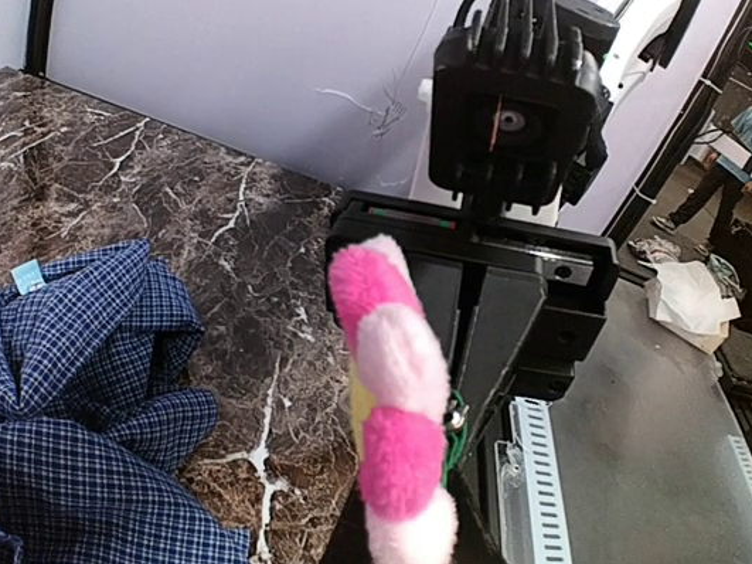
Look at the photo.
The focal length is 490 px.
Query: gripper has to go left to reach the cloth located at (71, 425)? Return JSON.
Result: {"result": true}
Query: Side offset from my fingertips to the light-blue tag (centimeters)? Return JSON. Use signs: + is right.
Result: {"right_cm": -23.2}
